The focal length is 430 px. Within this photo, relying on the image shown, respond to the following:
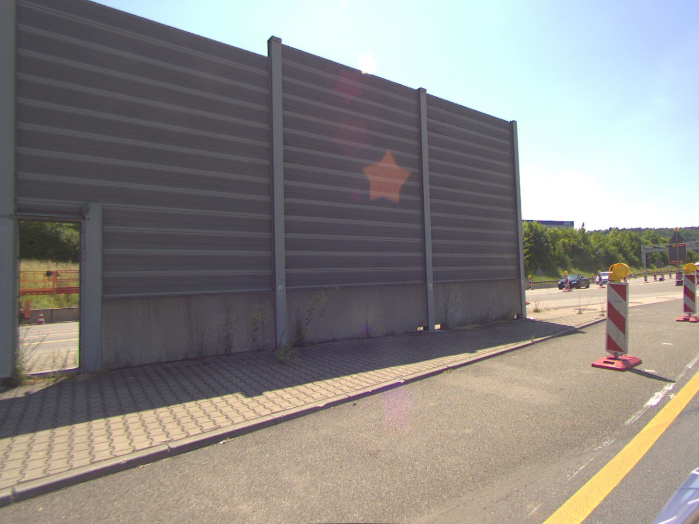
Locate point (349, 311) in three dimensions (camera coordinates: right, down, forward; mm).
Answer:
(9, 979, 8970)

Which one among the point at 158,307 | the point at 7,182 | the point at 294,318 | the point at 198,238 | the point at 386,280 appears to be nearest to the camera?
the point at 7,182

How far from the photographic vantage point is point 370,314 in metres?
9.30

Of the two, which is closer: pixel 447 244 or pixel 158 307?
pixel 158 307

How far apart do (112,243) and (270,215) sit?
265 centimetres

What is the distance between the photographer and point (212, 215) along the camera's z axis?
7.47m

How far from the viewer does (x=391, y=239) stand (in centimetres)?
988

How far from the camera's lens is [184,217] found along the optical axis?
7199 mm

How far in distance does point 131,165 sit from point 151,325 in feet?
7.94

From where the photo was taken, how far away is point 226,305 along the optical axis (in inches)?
294

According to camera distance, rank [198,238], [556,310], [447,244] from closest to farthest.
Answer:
[198,238]
[447,244]
[556,310]

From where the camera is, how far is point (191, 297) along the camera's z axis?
7.12 metres

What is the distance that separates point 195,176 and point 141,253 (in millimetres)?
1510

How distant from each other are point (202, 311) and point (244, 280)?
0.92m

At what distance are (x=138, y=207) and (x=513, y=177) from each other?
10360mm

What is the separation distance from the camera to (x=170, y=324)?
6.91 meters

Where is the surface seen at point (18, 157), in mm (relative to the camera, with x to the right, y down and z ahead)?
(-4460, -1360, 5925)

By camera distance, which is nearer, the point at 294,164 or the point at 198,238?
the point at 198,238

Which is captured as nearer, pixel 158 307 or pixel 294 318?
pixel 158 307

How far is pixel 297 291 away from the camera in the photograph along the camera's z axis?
831cm

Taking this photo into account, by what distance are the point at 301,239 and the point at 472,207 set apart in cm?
539

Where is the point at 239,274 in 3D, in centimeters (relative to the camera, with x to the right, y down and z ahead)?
(-194, 21, 771)

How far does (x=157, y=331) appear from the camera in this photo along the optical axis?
6824 millimetres
